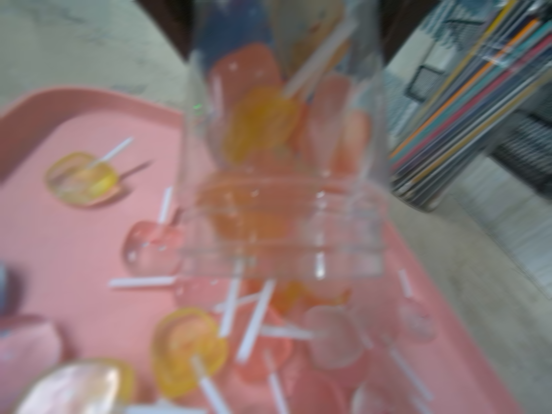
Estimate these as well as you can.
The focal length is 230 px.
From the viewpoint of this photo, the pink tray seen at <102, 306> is 73 millimeters away.
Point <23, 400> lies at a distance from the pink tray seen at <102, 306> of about 23 millimeters.
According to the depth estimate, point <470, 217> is 322 millimeters from the camera.
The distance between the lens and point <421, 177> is 246 millimeters.
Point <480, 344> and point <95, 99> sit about 278 millimeters from each other.
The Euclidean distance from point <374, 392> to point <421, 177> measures 222 millimeters.
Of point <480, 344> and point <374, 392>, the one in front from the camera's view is point <374, 392>.
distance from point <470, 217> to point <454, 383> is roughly 300 millimeters
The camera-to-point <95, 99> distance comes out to 147 millimeters.
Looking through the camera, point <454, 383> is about 104 millimeters away.
